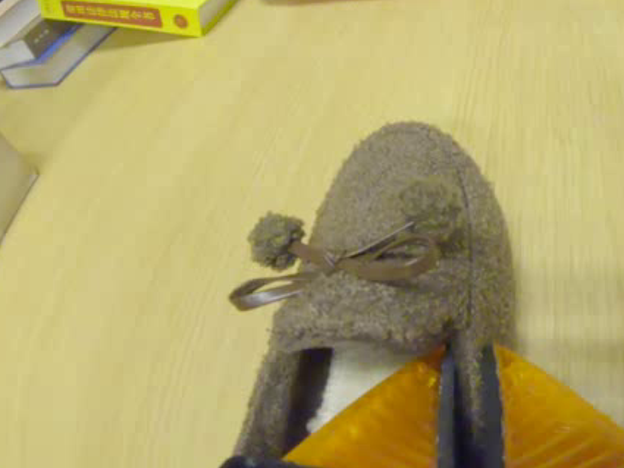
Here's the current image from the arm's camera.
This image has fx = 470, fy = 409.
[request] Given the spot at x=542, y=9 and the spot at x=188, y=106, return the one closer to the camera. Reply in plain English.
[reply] In this photo, of the spot at x=542, y=9 and the spot at x=188, y=106, the one closer to the camera is the spot at x=542, y=9.
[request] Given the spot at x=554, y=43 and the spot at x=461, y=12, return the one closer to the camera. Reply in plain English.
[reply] In this photo, of the spot at x=554, y=43 and the spot at x=461, y=12, the one closer to the camera is the spot at x=554, y=43.
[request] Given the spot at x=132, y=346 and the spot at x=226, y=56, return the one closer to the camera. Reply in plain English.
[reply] In this photo, of the spot at x=132, y=346 and the spot at x=226, y=56, the one closer to the camera is the spot at x=132, y=346.
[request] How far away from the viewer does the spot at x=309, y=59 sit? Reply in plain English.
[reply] The spot at x=309, y=59 has a depth from the camera of 14.4 inches.
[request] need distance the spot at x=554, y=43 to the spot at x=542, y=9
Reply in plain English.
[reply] A string stretched from the spot at x=554, y=43 to the spot at x=542, y=9 would measure 2.3 inches.
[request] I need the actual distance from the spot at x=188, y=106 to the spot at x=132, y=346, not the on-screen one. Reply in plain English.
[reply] As the crow flies, the spot at x=188, y=106 to the spot at x=132, y=346 is 9.2 inches.
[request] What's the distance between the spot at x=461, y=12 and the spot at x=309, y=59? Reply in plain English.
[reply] The spot at x=461, y=12 and the spot at x=309, y=59 sit about 5.3 inches from each other.
